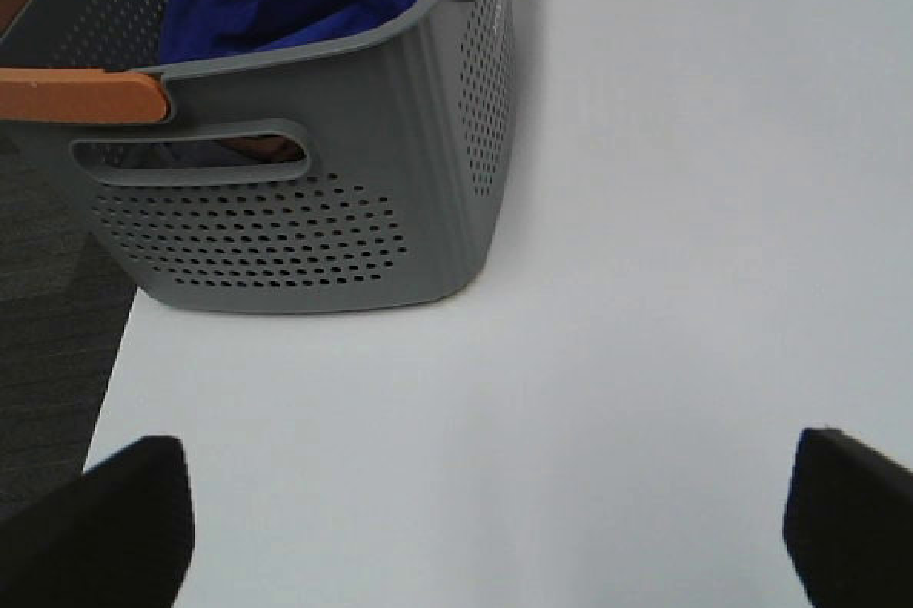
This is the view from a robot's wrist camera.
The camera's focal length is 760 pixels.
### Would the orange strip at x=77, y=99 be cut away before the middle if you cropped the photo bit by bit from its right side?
No.

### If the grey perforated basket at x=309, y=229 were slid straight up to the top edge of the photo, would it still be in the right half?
No.

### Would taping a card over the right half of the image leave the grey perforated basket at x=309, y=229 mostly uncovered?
Yes.

